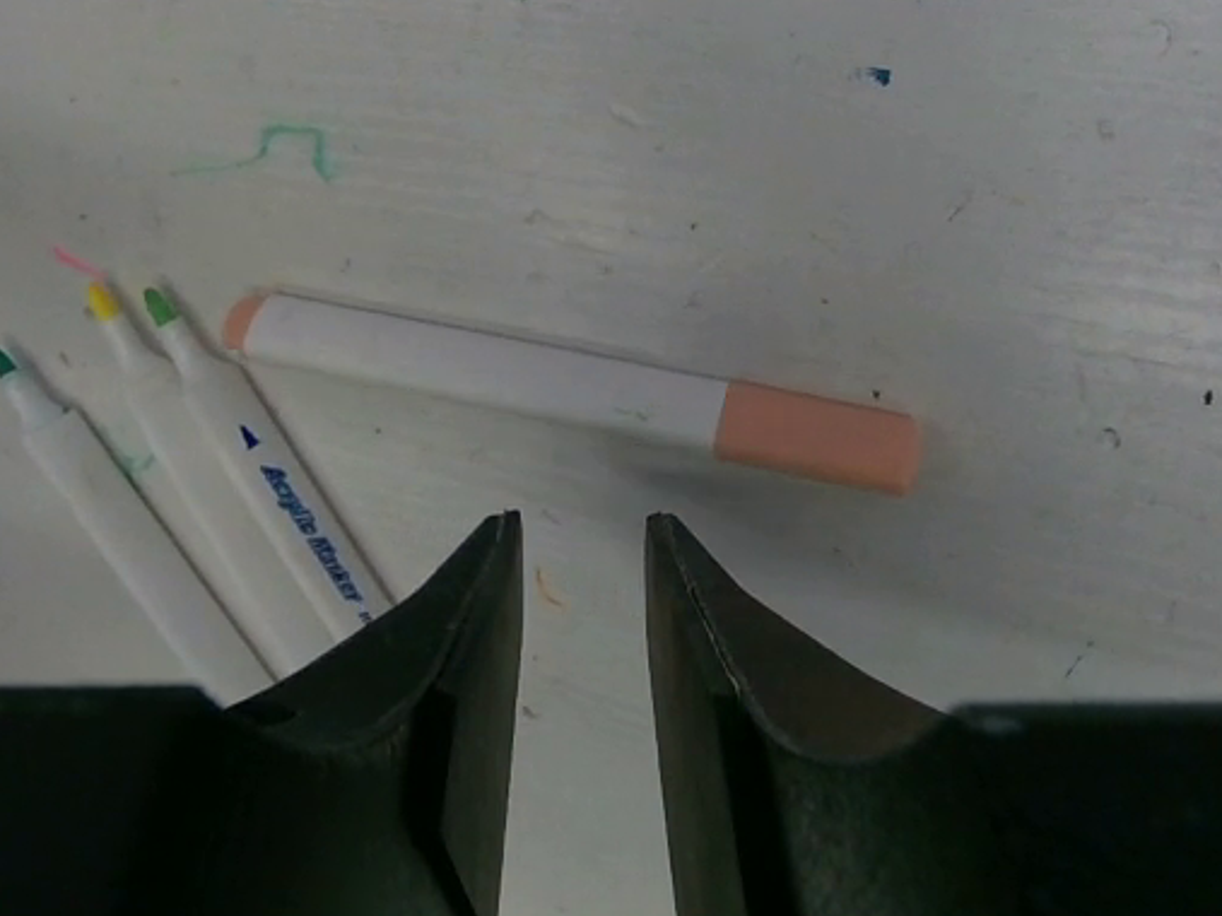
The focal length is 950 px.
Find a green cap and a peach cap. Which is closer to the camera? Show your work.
Green cap: pixel (155, 302), depth ~ 18.2 cm
Peach cap: pixel (799, 435), depth ~ 15.4 cm
Comparison: 15.4 < 18.2
Answer: peach cap
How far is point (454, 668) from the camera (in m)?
0.087
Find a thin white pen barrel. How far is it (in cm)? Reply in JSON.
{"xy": [66, 447], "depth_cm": 20.2}
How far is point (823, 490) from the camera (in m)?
0.158
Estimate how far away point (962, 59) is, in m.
0.128
